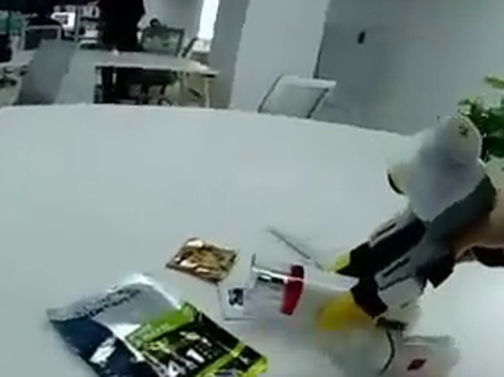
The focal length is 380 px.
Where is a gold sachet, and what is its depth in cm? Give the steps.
Location: (202, 259)
Edges: (178, 252), (230, 269)
Span in pixels = √((230 - 178)² + (269 - 252)²) = 55 px
Real span ≈ 6.3 cm
Depth = focal length × real span / span in pixels = 380 × 6.3 / 55 = 43.5 cm
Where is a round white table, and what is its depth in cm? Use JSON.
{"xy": [86, 195], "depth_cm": 50.6}
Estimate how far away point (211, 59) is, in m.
3.056
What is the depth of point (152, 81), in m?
3.412
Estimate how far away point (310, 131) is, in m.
1.119
